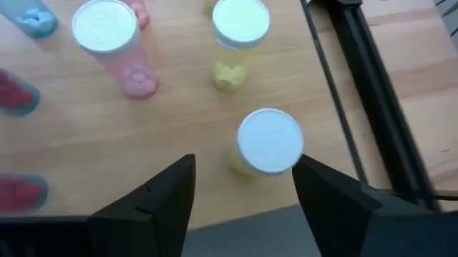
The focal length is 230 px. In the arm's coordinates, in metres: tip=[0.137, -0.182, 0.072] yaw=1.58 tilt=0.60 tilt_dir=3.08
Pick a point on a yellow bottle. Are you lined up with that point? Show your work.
Yellow bottle: at (266, 143)
Going straight down, the gripper lands at: (249, 166)
Offset right in the image ≈ 0.003 m
Offset up in the image ≈ 0.008 m
Image right, in the arm's axes = (cos(yaw), sin(yaw)) = (cos(1.58), sin(1.58)) = (-0.009, 1.000)
Image up, in the arm's axes = (-sin(yaw), cos(yaw)) = (-1.000, -0.009)
Move = offset right · image right + offset up · image up = 0.003 · (-0.009, 1.000) + 0.008 · (-1.000, -0.009) = (-0.008, 0.003) m
Target = tip + move = (0.137, -0.182) + (-0.008, 0.003) = (0.129, -0.179) m
Distance to move = √((-0.008)² + 0.003²) = 0.009 m
Lined up (within 0.02 m)? 0.009 < 0.02, so yes
